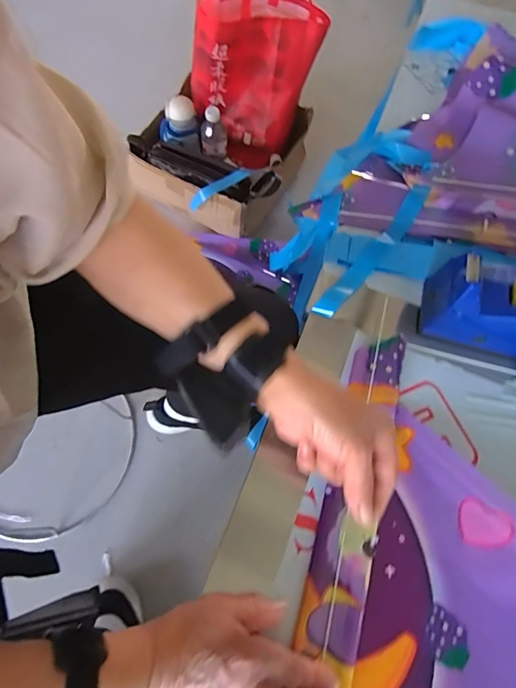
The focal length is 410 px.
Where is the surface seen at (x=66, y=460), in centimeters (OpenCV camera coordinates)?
(-40.1, 24.1, 84.5)

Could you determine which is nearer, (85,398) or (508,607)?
(508,607)

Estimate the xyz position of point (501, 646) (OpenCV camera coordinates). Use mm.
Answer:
(196, 243, 366)

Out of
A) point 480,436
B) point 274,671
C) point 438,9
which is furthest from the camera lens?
point 438,9

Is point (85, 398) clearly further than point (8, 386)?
Yes

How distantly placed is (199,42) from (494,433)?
0.95 meters

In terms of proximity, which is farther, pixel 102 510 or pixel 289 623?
pixel 102 510

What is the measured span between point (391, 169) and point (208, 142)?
588 millimetres

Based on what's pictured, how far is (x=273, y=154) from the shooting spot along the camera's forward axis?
3.421 feet

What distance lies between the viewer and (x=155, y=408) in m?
0.78

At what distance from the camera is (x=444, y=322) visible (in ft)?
1.41

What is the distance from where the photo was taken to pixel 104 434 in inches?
34.07

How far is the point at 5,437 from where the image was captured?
0.34 m

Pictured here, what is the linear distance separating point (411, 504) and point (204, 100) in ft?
3.21

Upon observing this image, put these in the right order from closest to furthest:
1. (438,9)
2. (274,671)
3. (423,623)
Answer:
(274,671) → (423,623) → (438,9)

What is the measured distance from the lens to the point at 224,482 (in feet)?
2.75

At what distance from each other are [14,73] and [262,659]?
401 millimetres

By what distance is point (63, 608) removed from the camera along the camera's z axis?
341 mm

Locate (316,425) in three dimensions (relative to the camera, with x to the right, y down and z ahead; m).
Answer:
(0.040, 0.057, 0.299)

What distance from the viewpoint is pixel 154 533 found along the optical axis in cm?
81.7

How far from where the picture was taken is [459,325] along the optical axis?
1.420 ft

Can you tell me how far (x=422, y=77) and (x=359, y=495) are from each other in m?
0.67

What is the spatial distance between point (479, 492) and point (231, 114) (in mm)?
984
